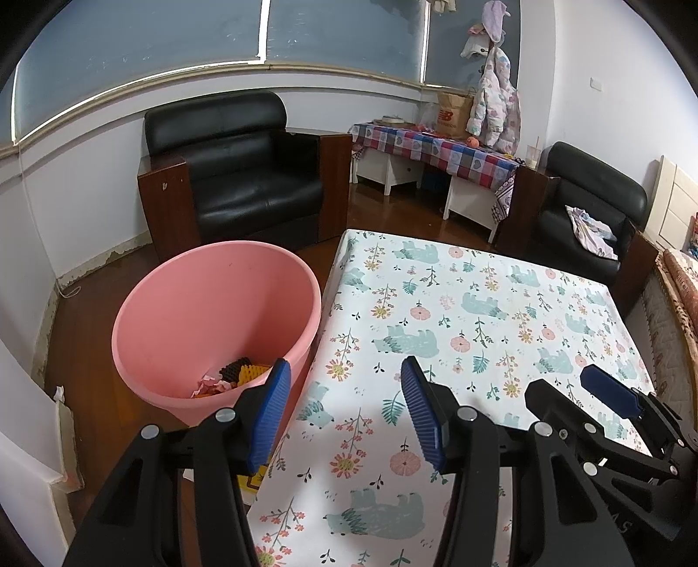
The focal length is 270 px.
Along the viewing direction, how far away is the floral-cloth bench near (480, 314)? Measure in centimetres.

29.8 cm, roughly.

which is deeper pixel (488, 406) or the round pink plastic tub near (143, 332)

It would be the round pink plastic tub near (143, 332).

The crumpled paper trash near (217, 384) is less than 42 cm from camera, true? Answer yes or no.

Yes.

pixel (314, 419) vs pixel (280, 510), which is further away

Probably pixel (314, 419).

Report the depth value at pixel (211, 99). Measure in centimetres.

That's 101.0 cm.

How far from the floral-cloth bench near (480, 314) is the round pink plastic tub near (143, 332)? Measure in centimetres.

I get 40.0 cm.

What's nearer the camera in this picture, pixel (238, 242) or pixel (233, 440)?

It looks like pixel (233, 440) is nearer.

